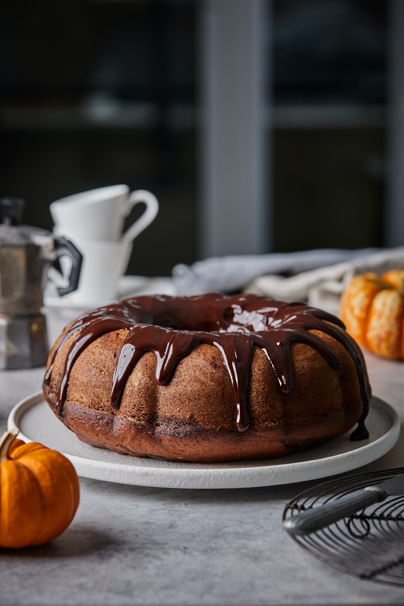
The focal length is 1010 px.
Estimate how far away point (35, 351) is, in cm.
96.3
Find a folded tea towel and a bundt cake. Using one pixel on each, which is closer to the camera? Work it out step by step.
Folded tea towel: pixel (254, 268), depth ~ 125.3 cm
Bundt cake: pixel (208, 378), depth ~ 68.5 cm
Comparison: 68.5 < 125.3
Closer: bundt cake
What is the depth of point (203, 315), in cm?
79.9
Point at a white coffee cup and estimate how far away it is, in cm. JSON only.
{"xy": [103, 213], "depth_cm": 108.6}
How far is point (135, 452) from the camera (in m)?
0.696
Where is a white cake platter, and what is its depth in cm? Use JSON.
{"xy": [208, 473], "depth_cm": 66.3}
